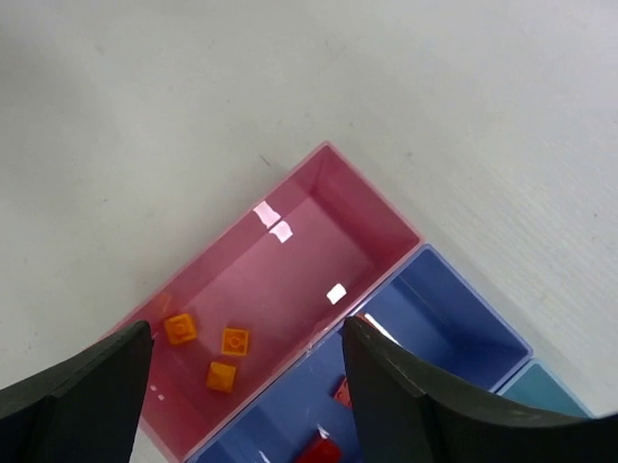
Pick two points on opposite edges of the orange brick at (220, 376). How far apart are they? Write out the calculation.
Real size ≈ 1.8 cm
Opposite edges: (217, 390), (224, 363)
Size in the image = √((224 - 217)² + (390 - 363)²) = 28 px
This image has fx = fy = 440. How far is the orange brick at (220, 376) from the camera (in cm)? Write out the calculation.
Distance = focal length × real size / size in the image = 440 × 1.8 / 28 = 28.3 cm
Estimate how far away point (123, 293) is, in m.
0.30
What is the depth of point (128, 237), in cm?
30.1
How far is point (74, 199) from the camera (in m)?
0.31
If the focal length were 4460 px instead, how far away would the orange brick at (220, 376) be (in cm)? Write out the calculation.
Distance = focal length × real size / size in the image = 4460 × 1.8 / 28 = 286.7 cm
